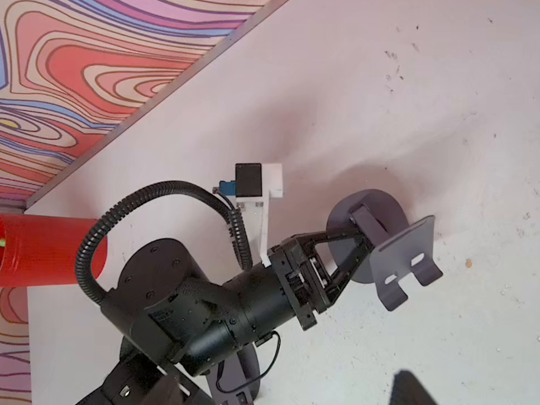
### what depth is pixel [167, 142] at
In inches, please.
Around 24.7 in.

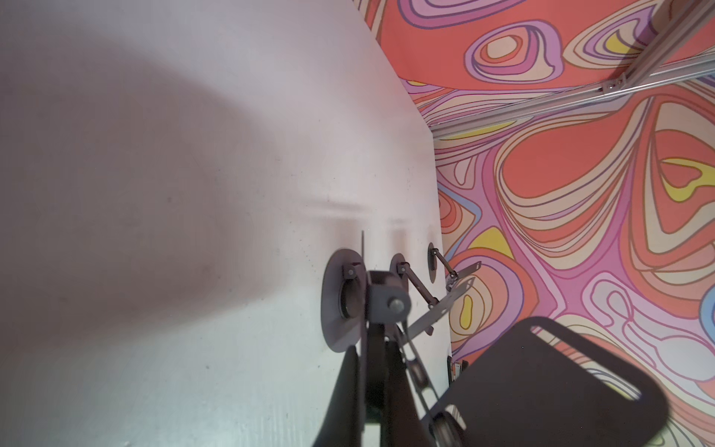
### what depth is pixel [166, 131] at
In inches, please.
Around 4.3 in.

